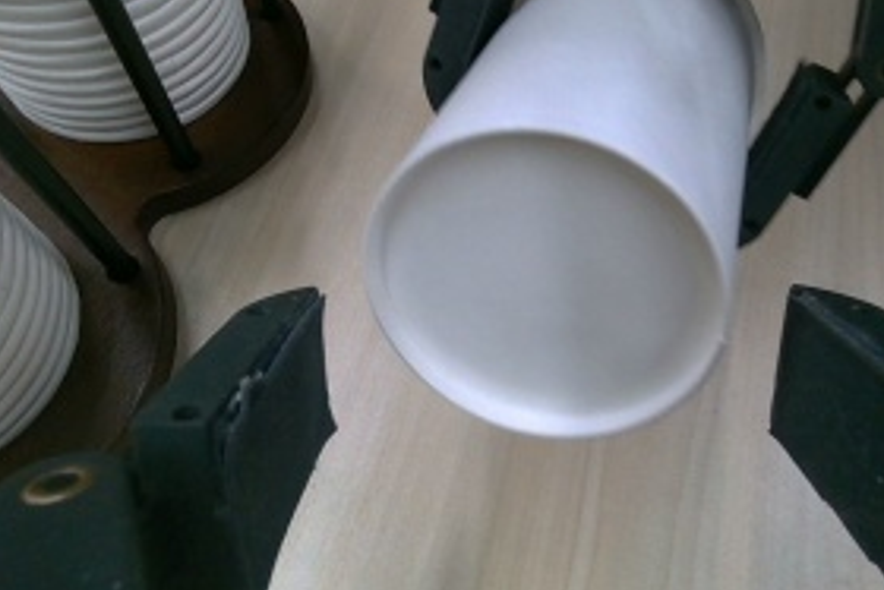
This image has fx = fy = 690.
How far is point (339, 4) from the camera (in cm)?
24.9
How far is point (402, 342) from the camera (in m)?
0.111
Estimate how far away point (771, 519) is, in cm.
17.6
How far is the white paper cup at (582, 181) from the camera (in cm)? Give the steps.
Actual span ≈ 4.8 cm
Opposite edges: (409, 160), (741, 201)
Span in pixels = √((741 − 409)² + (201 − 160)²) = 335 px
Depth = focal length × actual span ÷ span in pixels = 690 × 4.8 ÷ 335 = 9.9 cm
